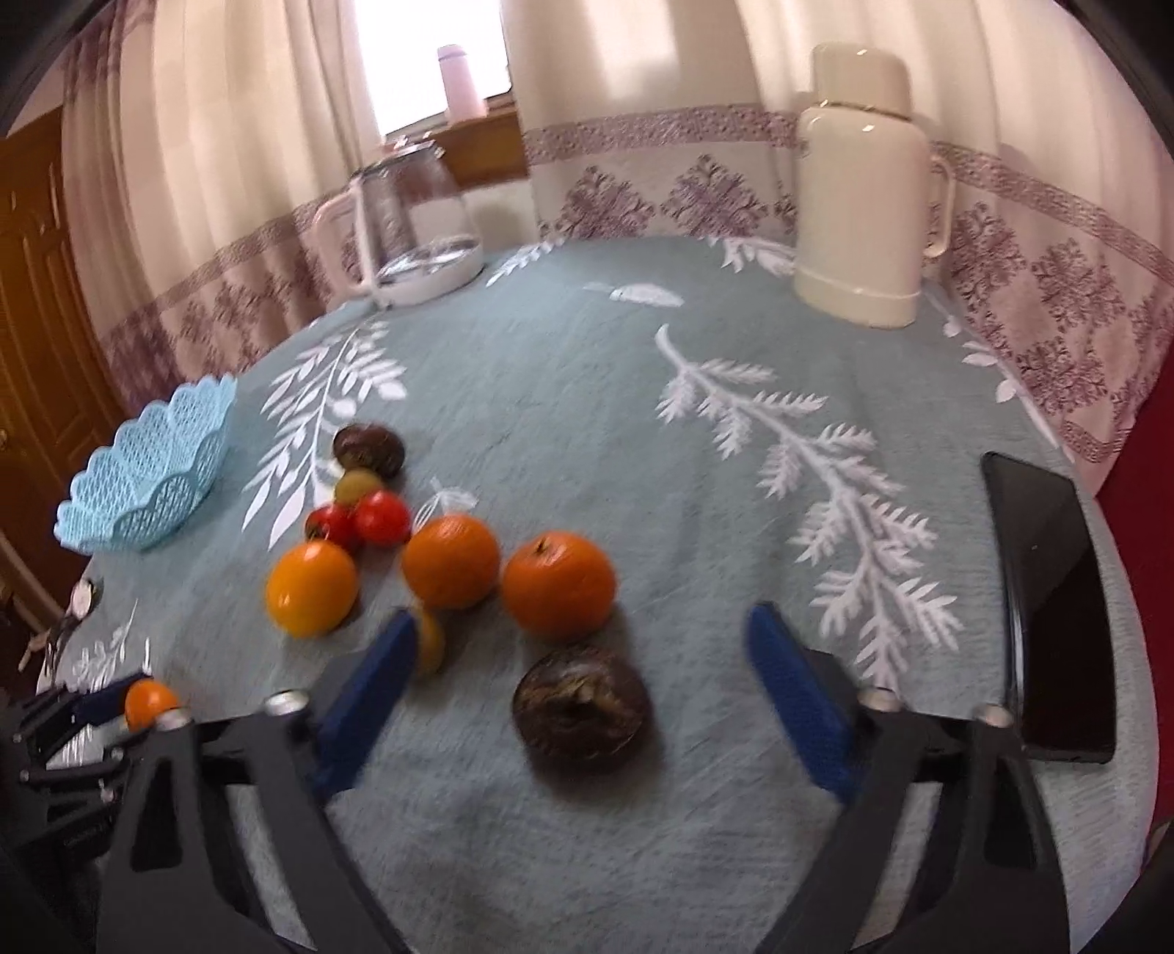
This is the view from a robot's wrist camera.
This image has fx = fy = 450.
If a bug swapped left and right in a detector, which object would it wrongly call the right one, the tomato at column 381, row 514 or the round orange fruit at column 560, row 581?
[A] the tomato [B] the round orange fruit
A
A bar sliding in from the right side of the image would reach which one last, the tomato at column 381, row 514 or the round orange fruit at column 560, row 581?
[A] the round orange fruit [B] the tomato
B
